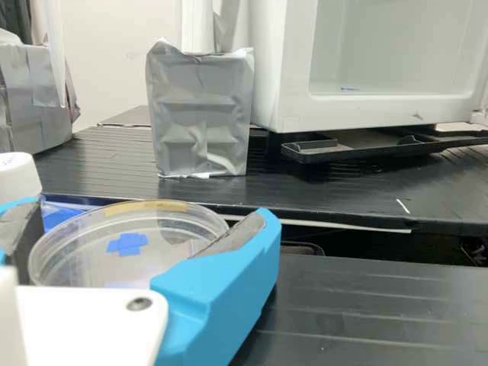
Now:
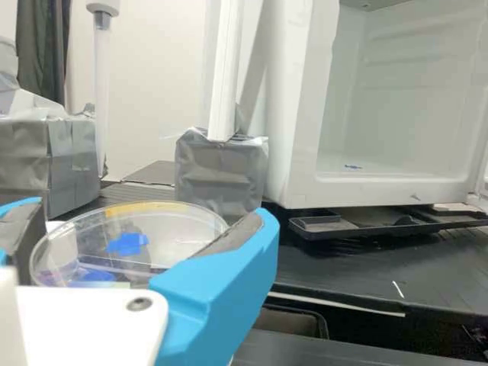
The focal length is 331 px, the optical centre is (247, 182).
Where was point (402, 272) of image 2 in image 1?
[406, 190]
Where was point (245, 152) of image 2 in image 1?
[227, 67]
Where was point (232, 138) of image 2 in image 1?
[211, 53]
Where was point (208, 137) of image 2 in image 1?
[182, 49]
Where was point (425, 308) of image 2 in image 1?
[433, 222]
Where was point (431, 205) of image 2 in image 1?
[433, 125]
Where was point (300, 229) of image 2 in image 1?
[294, 153]
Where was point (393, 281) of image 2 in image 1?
[397, 199]
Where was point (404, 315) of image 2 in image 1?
[410, 231]
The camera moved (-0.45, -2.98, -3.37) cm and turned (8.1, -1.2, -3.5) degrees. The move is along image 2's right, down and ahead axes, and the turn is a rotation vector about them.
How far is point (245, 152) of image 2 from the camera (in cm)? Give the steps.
Same point in image 1: (227, 67)
Lens distortion: small
Without the rotation = (227, 67) rotated by (-8.1, 1.2, 3.5) degrees = (240, 117)
Shift in y = 117 - 152 = -35 px
Pixels from centre = 117 - 182 = -65 px
Depth = (focal length × move down - pixels from centre × move ahead) / shift = (331 × (-2.98) - (-65) × (-3.37)) / (-35) = (-986.38 - 219.05) / (-35) = -1205.43 / (-35) = 34.4 cm
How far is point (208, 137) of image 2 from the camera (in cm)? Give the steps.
Same point in image 1: (182, 49)
Lens distortion: small
Without the rotation = (182, 49) rotated by (-8.1, 1.2, 3.5) degrees = (198, 98)
Shift in y = 98 - 137 = -39 px
Pixels from centre = 98 - 182 = -84 px
Depth = (focal length × move down - pixels from centre × move ahead) / shift = (331 × (-2.98) - (-84) × (-3.37)) / (-39) = (-986.38 - 283.08) / (-39) = -1269.46 / (-39) = 32.6 cm
